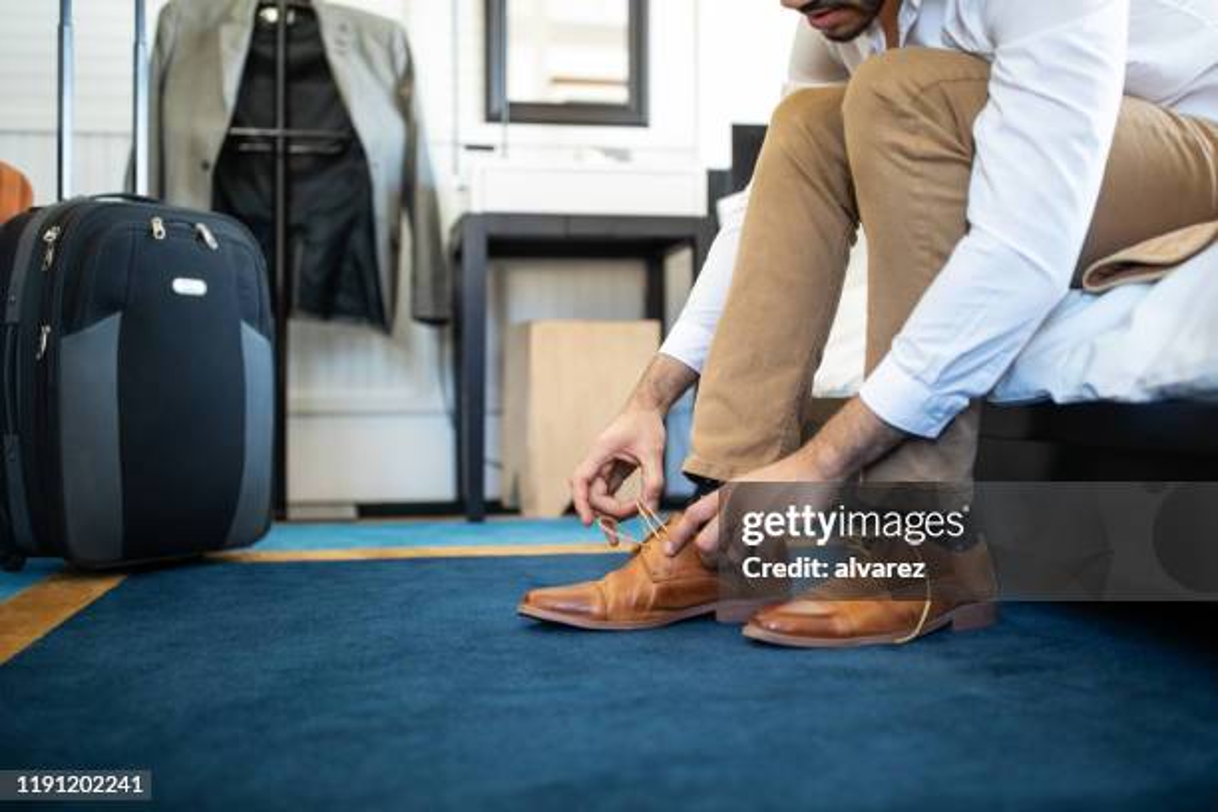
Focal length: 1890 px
Q: how far apart the jacket sleeve at pixel (x=420, y=203) and the brown leather dress shoe at pixel (x=886, y=606)
[a] 2.08 m [b] 1.01 m
A: a
Q: Report the longest visible dimension of the brown leather dress shoe at pixel (x=886, y=606).
[a] 0.40 m [b] 0.20 m [c] 0.28 m [d] 0.57 m
A: c
Q: Can u tell how long the shirt cuff at pixel (x=908, y=401) is
[a] 0.43 m [b] 0.26 m [c] 0.10 m [d] 0.16 m
A: c
Q: Let me know the length of the jacket sleeve at pixel (x=420, y=203).
[a] 1.14 m [b] 0.34 m [c] 0.18 m [d] 0.62 m
A: d
